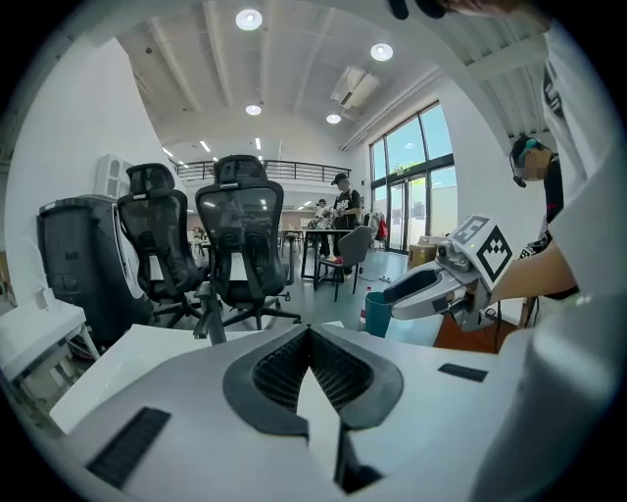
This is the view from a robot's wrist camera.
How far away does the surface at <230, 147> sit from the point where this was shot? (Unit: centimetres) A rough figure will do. 448
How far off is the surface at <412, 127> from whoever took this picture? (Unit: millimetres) 3079
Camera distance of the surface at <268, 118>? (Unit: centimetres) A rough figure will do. 421
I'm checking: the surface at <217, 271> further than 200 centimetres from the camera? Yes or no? no
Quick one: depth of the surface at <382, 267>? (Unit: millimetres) 2856
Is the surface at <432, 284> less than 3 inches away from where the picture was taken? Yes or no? no
